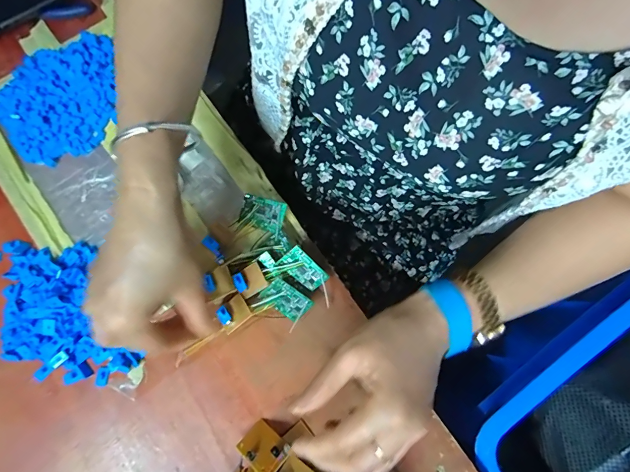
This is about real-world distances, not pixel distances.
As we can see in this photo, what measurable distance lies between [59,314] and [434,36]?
36.7 centimetres

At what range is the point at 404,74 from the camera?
0.223 metres

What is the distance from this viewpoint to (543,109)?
20.4 cm

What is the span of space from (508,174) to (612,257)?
0.459 feet

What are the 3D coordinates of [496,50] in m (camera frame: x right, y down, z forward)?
(0.095, -0.097, 0.200)

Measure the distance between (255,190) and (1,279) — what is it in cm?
25.5

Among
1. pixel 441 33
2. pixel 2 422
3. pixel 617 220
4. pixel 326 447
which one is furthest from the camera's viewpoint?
pixel 2 422

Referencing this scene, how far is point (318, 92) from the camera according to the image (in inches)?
10.01

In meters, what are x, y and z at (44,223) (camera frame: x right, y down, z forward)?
(-0.269, -0.013, 0.369)

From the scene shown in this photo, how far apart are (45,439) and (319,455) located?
257mm

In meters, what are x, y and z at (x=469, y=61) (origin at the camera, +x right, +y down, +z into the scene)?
(0.085, -0.096, 0.211)

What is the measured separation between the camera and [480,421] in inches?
15.47

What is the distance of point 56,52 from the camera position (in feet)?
1.295

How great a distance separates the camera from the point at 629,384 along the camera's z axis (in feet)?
1.244

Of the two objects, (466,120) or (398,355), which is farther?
(398,355)

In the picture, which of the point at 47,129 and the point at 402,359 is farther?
the point at 47,129

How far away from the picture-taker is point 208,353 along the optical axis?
1.139 feet

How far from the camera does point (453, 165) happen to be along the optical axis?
0.244 m

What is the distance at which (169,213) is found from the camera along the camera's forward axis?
244 millimetres

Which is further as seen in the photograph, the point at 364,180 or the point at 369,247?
the point at 369,247

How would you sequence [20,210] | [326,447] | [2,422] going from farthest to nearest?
[20,210], [2,422], [326,447]

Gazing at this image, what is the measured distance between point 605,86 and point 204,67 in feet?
0.903

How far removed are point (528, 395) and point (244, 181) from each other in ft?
1.121
